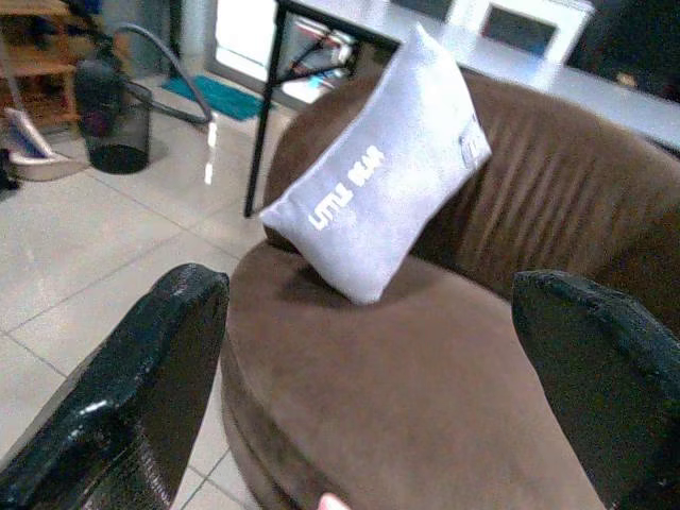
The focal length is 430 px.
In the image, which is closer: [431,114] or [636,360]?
[636,360]

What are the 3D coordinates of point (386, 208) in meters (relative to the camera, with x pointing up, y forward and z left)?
(0.062, 0.614, -0.065)

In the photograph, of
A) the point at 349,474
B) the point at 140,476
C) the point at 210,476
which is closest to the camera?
the point at 140,476

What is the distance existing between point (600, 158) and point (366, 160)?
1.484 feet

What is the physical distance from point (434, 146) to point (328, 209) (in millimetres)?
193

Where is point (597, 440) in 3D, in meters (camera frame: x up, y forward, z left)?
(-0.034, 0.077, -0.046)

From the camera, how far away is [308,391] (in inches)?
22.43

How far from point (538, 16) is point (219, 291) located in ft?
5.261

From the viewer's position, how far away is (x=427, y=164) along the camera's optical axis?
0.639 metres

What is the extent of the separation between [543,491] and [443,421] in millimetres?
145

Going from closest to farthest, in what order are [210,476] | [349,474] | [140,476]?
[140,476] < [349,474] < [210,476]

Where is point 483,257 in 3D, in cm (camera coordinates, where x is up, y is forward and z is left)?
(-1.0, 82.4, -27.4)

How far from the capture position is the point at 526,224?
0.786 meters

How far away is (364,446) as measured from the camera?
0.533 m

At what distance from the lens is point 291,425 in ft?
1.820

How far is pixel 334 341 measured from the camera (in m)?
0.624

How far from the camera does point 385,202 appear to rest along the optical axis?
24.07 inches

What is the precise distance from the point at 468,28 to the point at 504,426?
1.325m

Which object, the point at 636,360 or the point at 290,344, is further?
the point at 290,344

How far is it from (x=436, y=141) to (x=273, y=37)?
69.2 cm

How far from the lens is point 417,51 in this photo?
65.9 centimetres

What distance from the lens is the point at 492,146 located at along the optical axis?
0.798 meters

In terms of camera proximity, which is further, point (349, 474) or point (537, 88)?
point (537, 88)
